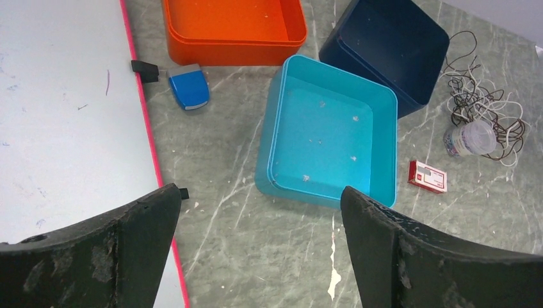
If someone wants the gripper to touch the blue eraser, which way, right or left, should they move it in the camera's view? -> left
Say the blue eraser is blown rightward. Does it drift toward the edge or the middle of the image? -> the middle
